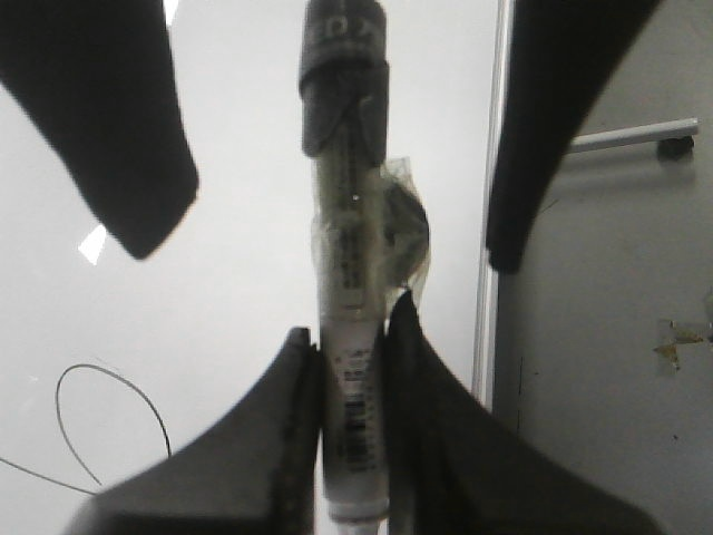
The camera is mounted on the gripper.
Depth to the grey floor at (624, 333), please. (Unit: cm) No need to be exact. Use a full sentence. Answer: The z-distance from the camera to the grey floor at (624, 333) is 102 centimetres.
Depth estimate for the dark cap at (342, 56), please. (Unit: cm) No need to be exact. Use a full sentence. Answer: The distance from the camera to the dark cap at (342, 56) is 11 centimetres.
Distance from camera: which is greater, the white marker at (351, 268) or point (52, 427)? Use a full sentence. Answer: Of the white marker at (351, 268) and point (52, 427), the one farther from the camera is point (52, 427).
